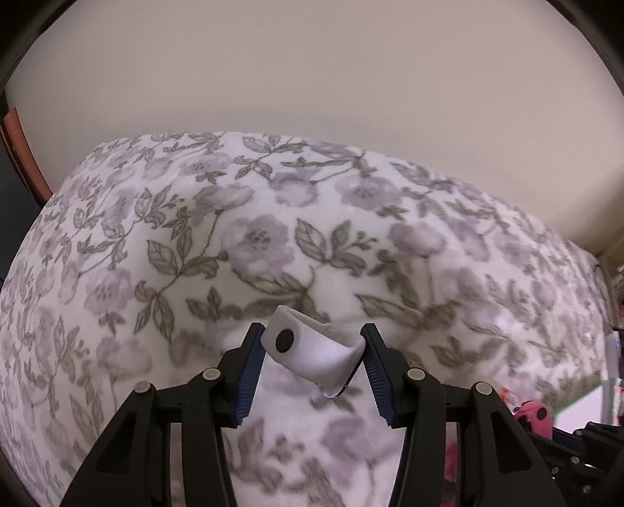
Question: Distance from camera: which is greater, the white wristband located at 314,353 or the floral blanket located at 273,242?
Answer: The floral blanket is further away.

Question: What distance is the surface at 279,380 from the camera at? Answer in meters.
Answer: I'd say 0.155 meters.

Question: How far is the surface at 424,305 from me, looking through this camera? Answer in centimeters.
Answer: Somewhere near 18.9 centimeters.

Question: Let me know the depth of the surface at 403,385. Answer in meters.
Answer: Roughly 0.074 meters.

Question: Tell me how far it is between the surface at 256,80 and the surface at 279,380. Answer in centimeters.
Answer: I get 36.5 centimeters.

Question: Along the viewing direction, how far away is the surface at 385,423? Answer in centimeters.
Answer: It's about 14.3 centimeters away.

